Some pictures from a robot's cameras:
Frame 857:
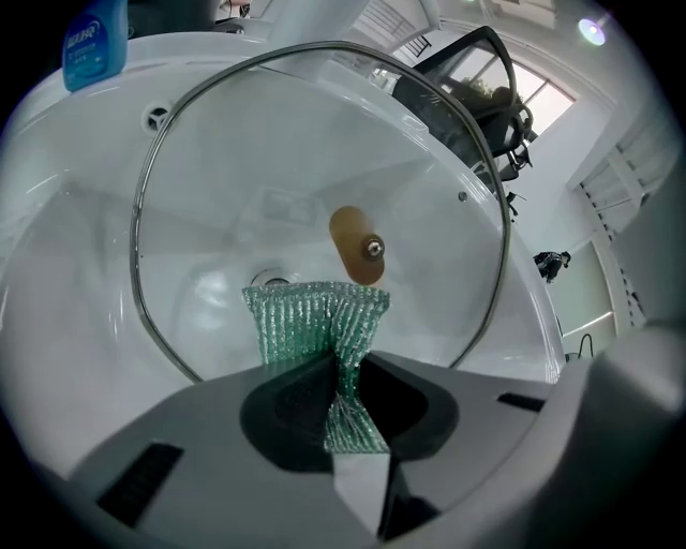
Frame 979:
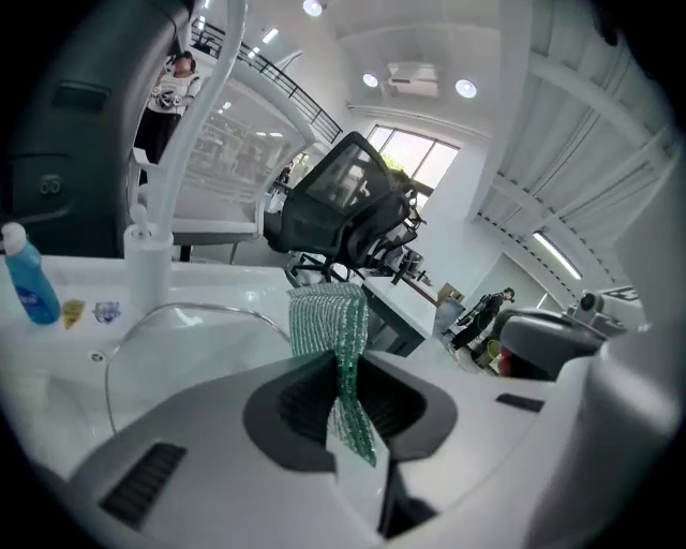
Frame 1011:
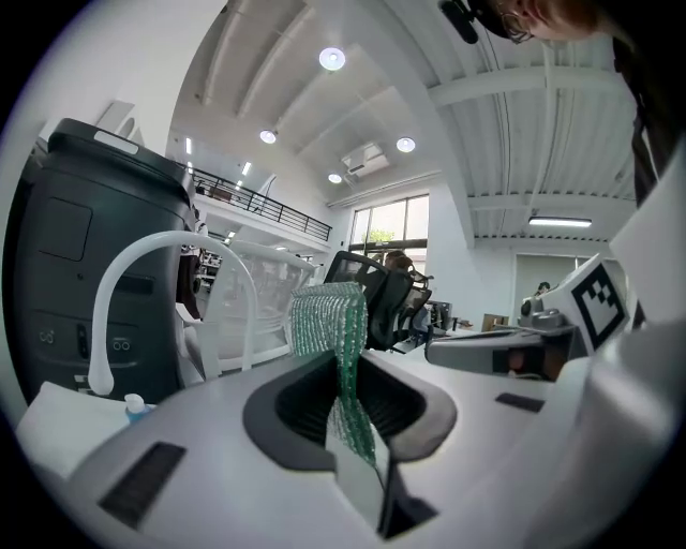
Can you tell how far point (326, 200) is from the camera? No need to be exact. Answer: 738 centimeters
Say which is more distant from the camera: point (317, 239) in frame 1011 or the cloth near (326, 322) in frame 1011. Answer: Point (317, 239) in frame 1011
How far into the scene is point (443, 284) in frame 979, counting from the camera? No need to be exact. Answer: 385 centimeters
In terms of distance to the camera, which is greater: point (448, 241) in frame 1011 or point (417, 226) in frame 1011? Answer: Point (417, 226) in frame 1011
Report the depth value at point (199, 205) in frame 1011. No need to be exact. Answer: 379 centimeters
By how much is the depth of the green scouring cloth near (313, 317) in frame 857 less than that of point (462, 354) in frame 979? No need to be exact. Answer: 270 centimeters
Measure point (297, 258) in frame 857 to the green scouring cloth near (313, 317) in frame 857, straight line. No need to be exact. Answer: 10 centimeters
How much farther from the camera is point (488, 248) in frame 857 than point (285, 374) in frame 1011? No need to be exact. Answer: 8 centimeters
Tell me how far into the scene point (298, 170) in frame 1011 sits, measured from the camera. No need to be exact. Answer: 582 centimeters
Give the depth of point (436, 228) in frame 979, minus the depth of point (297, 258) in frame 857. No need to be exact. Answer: 371 centimeters
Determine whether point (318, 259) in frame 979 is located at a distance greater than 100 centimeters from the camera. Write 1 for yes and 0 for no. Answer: 1
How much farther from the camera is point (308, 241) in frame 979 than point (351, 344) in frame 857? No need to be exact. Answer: 72 centimeters
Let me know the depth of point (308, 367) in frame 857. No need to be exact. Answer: 7 centimeters
